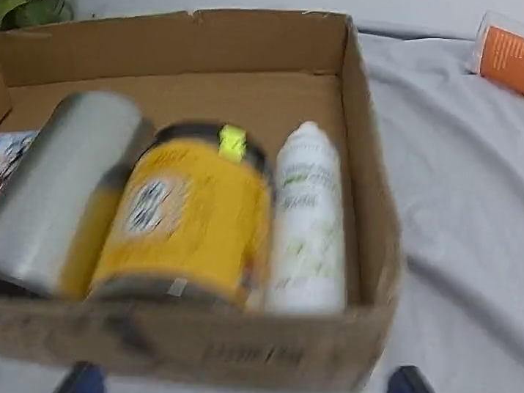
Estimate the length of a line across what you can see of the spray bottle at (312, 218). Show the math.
Physical size ~ 4.3 cm
Edges: (273, 218), (344, 218)
Size in pixels = 344 - 273 = 71 px
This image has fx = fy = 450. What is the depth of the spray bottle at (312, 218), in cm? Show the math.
Distance from the camera = focal length * physical size / size in pixels = 450 * 4.3 / 71 = 27.3 cm
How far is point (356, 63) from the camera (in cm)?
33.4
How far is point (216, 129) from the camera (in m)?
0.247
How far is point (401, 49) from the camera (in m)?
0.475
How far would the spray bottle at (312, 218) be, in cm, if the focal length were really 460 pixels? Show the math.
Distance from the camera = focal length * physical size / size in pixels = 460 * 4.3 / 71 = 27.9 cm
